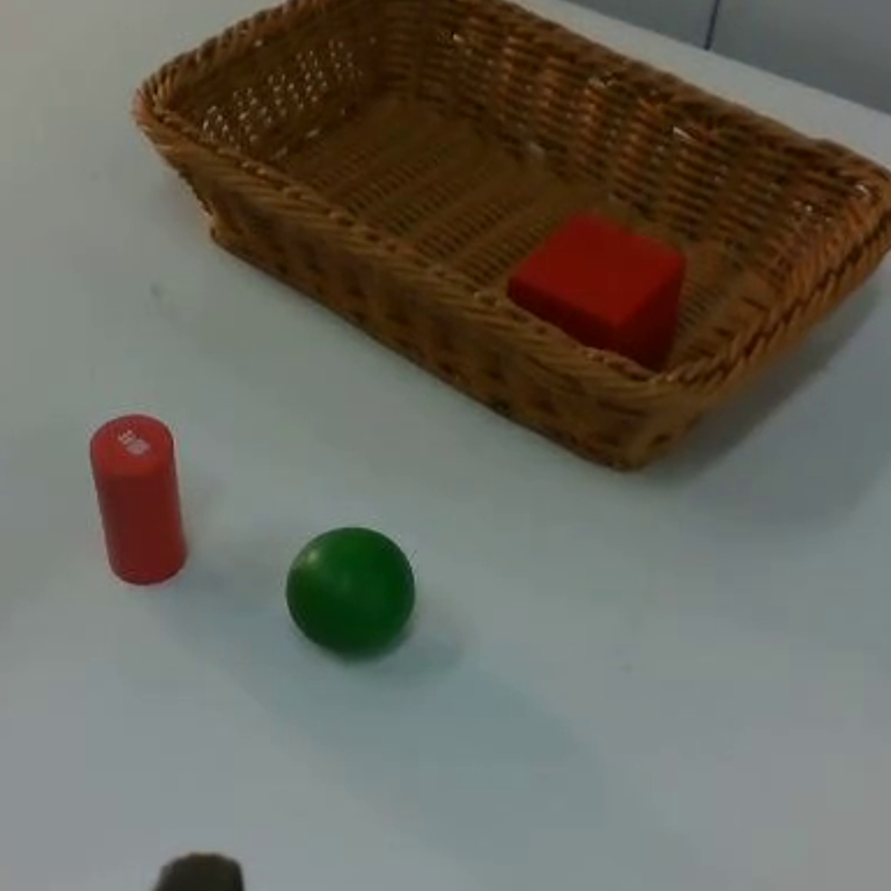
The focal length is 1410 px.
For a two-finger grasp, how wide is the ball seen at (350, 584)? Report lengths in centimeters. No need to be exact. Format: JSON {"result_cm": 4}
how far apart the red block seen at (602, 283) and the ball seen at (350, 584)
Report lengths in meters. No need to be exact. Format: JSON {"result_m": 0.16}
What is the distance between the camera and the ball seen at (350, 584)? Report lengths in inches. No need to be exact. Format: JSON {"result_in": 19}
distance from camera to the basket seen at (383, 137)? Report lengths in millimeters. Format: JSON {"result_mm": 689}
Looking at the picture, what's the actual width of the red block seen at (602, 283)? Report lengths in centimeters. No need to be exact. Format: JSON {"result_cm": 6}
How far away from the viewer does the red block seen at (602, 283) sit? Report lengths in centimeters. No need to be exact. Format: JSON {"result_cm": 52}
